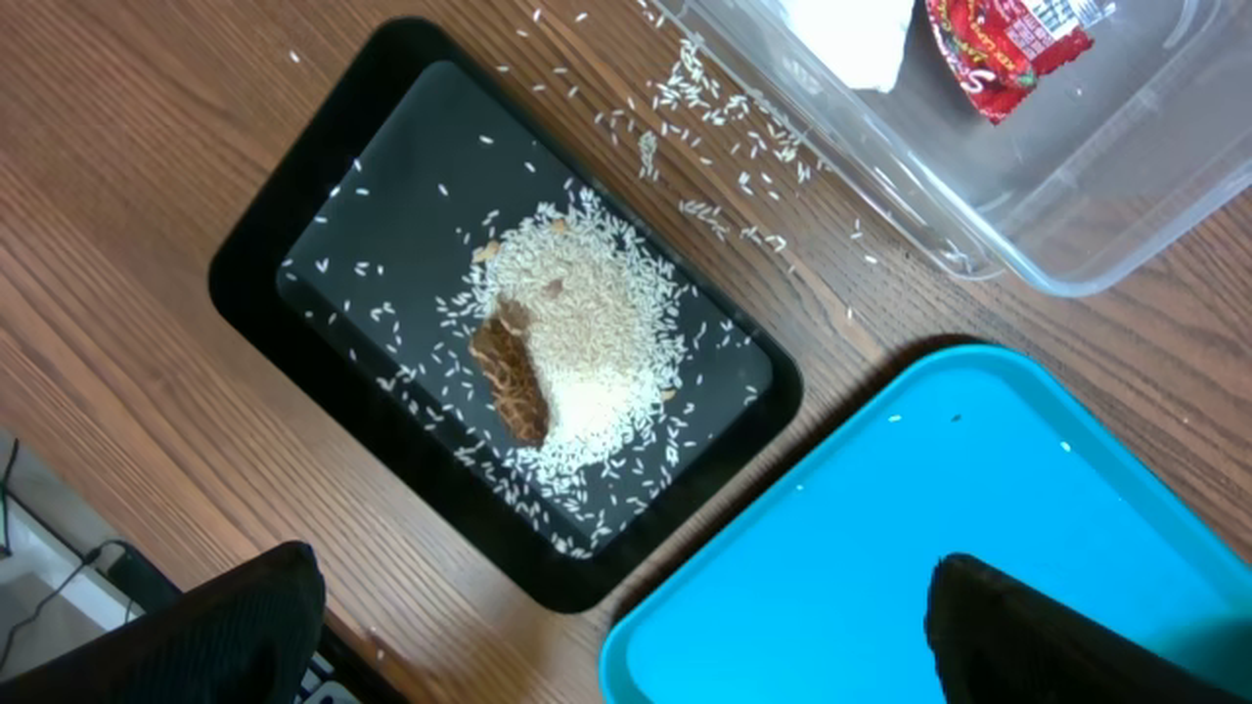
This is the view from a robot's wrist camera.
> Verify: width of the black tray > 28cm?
no
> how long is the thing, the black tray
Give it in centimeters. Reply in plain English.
I'd put the black tray at 27.6cm.
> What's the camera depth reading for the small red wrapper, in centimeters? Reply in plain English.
About 27.7cm.
